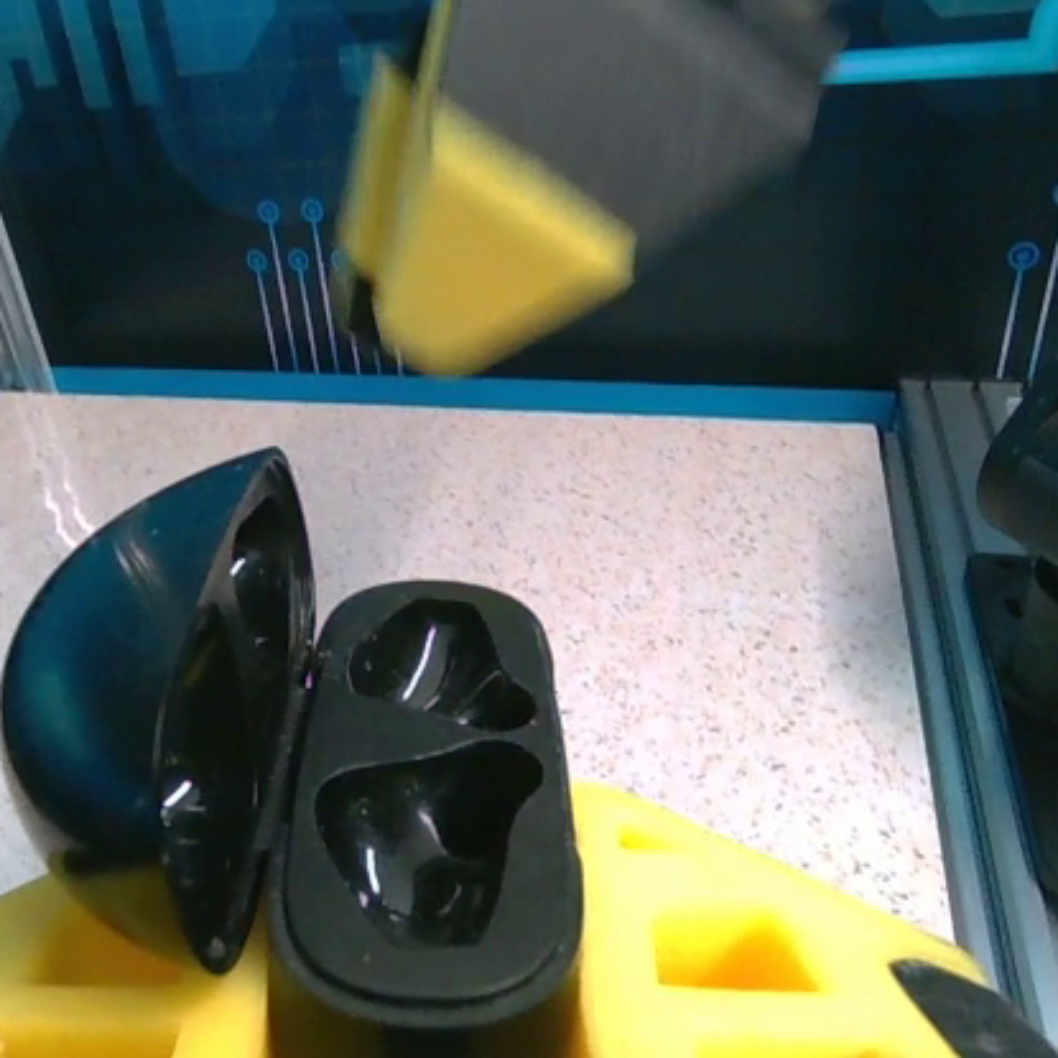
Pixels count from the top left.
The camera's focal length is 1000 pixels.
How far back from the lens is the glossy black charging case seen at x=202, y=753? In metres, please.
That's 0.062 metres.

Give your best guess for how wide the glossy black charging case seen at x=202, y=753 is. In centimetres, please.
roughly 4.1 centimetres

